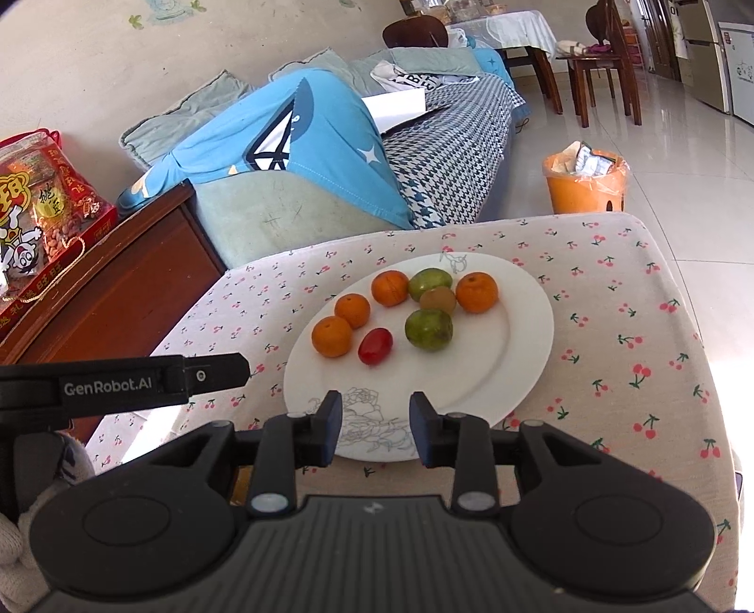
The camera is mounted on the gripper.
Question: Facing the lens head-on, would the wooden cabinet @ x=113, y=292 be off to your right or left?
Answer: Right.

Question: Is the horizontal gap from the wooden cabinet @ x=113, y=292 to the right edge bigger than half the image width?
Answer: Yes.

